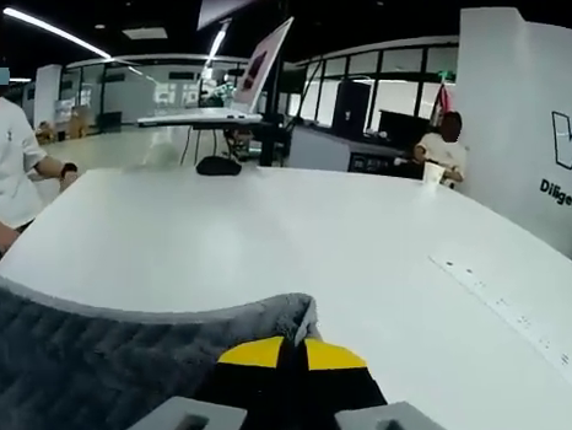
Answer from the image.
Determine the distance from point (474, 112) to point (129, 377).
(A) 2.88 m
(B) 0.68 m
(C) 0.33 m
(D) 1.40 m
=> (A)
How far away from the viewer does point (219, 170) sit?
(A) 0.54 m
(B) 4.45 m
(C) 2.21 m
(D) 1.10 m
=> (A)
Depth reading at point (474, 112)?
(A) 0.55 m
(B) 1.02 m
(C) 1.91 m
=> (C)
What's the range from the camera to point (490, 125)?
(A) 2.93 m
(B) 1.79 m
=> (B)
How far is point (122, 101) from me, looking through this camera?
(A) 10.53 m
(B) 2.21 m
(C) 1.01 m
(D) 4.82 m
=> (D)
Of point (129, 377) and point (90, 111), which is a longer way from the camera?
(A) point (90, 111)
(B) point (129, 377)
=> (A)
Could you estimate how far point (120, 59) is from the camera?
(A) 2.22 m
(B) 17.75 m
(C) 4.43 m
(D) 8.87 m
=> (C)
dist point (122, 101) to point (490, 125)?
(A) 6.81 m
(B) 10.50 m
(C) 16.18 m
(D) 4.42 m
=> (A)
